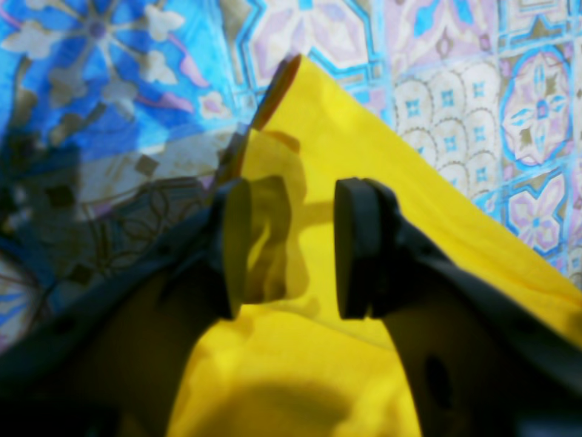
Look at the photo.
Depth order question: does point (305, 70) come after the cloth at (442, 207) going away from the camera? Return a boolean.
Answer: False
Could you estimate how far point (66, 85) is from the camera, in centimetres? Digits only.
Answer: 12.9
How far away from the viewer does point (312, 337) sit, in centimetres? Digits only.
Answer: 16.9
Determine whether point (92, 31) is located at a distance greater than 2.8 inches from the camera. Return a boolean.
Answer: True
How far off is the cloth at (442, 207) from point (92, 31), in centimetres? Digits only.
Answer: 18.7
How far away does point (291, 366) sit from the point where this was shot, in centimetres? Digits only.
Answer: 16.7
